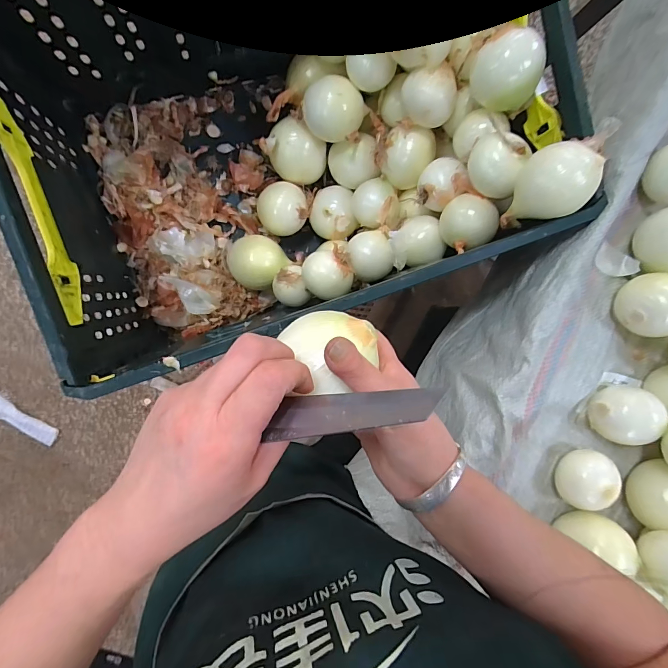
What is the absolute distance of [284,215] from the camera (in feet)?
1.940

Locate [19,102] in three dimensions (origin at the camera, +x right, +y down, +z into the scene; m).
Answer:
(-0.359, -0.265, 0.424)

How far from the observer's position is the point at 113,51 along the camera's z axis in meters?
0.478

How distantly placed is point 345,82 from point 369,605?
58.3cm

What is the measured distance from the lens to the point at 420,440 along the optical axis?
0.227 meters

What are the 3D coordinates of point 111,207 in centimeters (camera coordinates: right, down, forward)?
(-33.0, -18.9, 55.1)

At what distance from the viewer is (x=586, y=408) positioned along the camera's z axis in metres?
0.454

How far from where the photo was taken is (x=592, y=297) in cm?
44.3

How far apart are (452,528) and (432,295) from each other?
112.4 centimetres

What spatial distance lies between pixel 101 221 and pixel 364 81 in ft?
1.374

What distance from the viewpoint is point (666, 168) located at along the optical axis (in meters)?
0.420

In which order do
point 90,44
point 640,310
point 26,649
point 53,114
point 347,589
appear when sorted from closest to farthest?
point 26,649, point 347,589, point 640,310, point 90,44, point 53,114

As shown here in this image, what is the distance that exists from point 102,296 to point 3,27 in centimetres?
29.3

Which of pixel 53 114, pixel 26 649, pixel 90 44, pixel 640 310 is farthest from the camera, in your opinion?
pixel 53 114

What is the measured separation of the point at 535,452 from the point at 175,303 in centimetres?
55.2

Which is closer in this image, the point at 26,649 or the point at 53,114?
the point at 26,649

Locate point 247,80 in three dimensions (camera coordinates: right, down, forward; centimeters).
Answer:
(-14.2, -41.5, 60.8)

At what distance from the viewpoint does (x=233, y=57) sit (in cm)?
54.9

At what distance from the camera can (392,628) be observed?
8.98 inches

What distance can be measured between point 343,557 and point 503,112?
1.701 ft

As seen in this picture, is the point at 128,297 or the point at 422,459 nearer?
the point at 422,459

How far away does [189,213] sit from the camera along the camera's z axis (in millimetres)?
603

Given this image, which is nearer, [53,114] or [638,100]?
[638,100]
